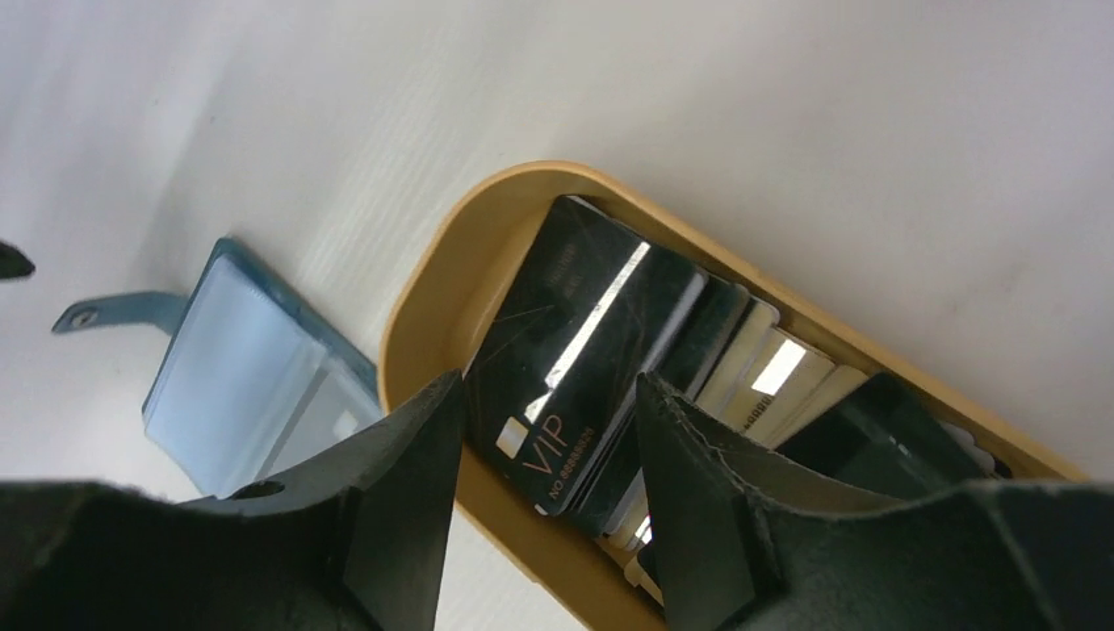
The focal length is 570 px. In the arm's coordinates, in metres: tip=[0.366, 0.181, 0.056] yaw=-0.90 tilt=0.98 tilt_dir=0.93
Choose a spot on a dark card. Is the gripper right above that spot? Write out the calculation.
Dark card: at (604, 289)
Spot straight below the gripper: (576, 376)
Error right in the image ≈ 0.009 m
Error up in the image ≈ 0.026 m
Image right, in the arm's axes = (cos(yaw), sin(yaw)) = (cos(-0.90), sin(-0.90)) = (0.622, -0.783)
Image up, in the arm's axes = (-sin(yaw), cos(yaw)) = (0.783, 0.622)
Move = error right × image right + error up × image up = 0.009 × (0.622, -0.783) + 0.026 × (0.783, 0.622) = (0.026, 0.009) m
Goal = tip + move = (0.366, 0.181) + (0.026, 0.009) = (0.392, 0.190) m
Length of the move = √(0.026² + 0.009²) = 0.028 m
Lined up (within 0.02 m)? 0.028 ≥ 0.02, so no
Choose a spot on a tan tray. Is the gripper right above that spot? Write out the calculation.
Tan tray: at (453, 292)
Spot straight below the gripper: (576, 376)
Error right in the image ≈ -0.041 m
Error up in the image ≈ 0.026 m
Image right, in the arm's axes = (cos(yaw), sin(yaw)) = (cos(-0.90), sin(-0.90)) = (0.622, -0.783)
Image up, in the arm's axes = (-sin(yaw), cos(yaw)) = (0.783, 0.622)
Move = error right × image right + error up × image up = -0.041 × (0.622, -0.783) + 0.026 × (0.783, 0.622) = (-0.005, 0.048) m
Goal = tip + move = (0.366, 0.181) + (-0.005, 0.048) = (0.361, 0.229) m
Length of the move = √((-0.005)² + 0.048²) = 0.048 m
Lined up (within 0.02 m)? 0.048 ≥ 0.02, so no
